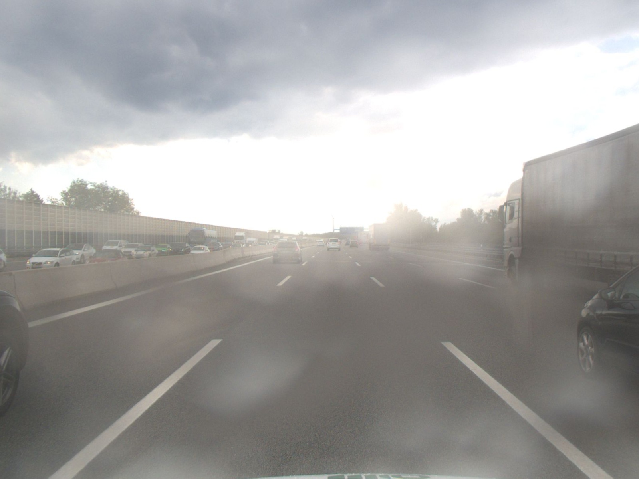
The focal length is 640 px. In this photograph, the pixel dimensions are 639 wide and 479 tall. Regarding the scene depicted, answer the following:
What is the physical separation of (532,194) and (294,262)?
21.1 metres

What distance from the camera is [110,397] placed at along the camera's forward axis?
21.3 feet

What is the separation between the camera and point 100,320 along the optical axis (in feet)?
41.7

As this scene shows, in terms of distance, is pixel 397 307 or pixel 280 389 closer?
pixel 280 389

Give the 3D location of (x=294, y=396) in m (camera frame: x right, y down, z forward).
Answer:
(-0.24, 1.50, 6.50)

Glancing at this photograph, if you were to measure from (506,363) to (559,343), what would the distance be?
6.63ft

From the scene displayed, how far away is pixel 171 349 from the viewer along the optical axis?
9.33m

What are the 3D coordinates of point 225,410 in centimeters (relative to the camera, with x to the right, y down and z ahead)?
(-88, 152, 607)

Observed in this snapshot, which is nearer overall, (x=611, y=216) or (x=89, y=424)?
(x=89, y=424)

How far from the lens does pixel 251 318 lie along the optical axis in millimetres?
12932

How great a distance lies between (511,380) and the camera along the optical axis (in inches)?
284

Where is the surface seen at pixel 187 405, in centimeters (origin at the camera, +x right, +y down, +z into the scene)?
(-126, 150, 618)

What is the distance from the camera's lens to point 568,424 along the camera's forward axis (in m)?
5.46

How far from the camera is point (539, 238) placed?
20.0m

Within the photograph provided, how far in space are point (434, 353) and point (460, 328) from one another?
277 centimetres

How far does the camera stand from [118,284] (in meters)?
20.2

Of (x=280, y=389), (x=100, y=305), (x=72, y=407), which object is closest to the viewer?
(x=72, y=407)

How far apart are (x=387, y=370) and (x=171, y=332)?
4750 millimetres

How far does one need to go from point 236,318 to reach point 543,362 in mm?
6591

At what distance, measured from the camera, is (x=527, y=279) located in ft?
69.7

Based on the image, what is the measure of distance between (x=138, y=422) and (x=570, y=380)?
465cm

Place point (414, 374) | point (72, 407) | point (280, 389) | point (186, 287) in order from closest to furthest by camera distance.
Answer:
point (72, 407) → point (280, 389) → point (414, 374) → point (186, 287)

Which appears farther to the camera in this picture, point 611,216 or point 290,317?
point 611,216
